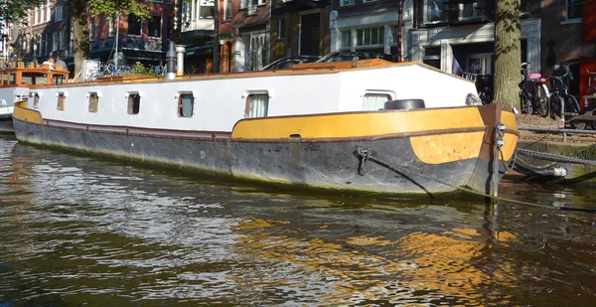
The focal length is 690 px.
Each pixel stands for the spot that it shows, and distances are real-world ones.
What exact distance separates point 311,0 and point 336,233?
23.6 meters

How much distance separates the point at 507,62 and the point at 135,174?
9073 millimetres

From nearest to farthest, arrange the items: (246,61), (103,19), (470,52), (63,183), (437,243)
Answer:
(437,243) < (63,183) < (470,52) < (246,61) < (103,19)

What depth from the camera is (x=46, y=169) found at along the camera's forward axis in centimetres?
1430

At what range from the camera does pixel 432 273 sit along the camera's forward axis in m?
6.26

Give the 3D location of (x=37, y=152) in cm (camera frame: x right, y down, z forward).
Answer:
(-687, -3, 1825)

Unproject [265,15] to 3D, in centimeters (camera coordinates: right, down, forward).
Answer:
(-158, -674, 3384)

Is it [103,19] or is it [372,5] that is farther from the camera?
[103,19]

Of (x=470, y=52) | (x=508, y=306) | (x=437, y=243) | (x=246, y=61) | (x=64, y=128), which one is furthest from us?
(x=246, y=61)

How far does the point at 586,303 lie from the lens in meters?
5.45

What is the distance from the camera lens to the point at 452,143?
9.84 meters

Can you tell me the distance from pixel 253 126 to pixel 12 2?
109ft

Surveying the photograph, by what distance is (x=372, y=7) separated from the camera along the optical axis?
28.5m

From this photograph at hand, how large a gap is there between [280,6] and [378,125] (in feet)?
73.7

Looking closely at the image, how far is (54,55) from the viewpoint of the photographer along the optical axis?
55031mm

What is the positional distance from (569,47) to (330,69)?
44.1 ft

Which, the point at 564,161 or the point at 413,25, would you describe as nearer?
the point at 564,161

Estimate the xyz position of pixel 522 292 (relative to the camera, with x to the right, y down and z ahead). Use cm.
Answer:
(186, 115, 573)

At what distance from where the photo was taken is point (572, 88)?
2206 cm

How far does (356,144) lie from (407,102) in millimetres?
968

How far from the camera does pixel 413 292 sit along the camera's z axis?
5672 millimetres

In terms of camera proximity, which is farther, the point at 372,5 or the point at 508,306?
the point at 372,5

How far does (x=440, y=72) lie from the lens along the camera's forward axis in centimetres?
1177
